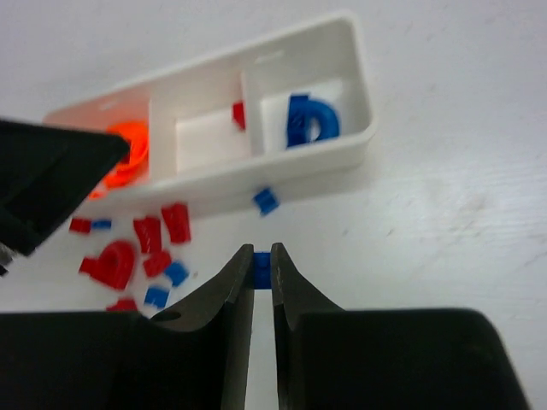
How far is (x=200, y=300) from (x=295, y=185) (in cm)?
19.7

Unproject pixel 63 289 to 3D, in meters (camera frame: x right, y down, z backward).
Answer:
(-0.206, 0.080, -0.326)

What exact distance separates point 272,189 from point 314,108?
72 mm

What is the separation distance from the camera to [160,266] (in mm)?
289

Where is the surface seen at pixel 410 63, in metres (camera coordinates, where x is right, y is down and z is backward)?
(0.108, -0.115, -0.267)

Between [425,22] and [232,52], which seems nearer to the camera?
[232,52]

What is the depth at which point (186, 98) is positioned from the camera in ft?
0.961

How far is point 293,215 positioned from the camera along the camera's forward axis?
270 mm

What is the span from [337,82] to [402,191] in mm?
106

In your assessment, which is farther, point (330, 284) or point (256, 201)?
point (256, 201)

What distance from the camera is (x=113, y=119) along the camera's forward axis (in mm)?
314

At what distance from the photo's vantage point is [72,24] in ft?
1.340

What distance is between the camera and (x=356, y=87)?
0.271 meters

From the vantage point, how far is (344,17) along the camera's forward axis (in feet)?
0.731

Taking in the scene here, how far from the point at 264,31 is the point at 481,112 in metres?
0.202

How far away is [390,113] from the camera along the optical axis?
264mm

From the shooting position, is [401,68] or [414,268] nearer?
[414,268]
